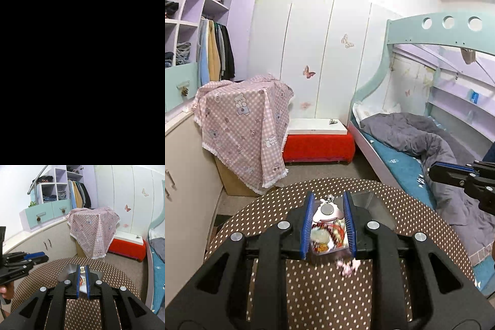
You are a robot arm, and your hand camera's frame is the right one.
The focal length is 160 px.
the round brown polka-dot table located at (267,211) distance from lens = 11.6 in
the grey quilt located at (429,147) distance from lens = 37.9 in
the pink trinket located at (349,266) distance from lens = 8.7 in
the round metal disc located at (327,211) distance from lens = 4.5 in
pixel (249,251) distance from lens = 2.4 in
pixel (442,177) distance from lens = 4.9 in
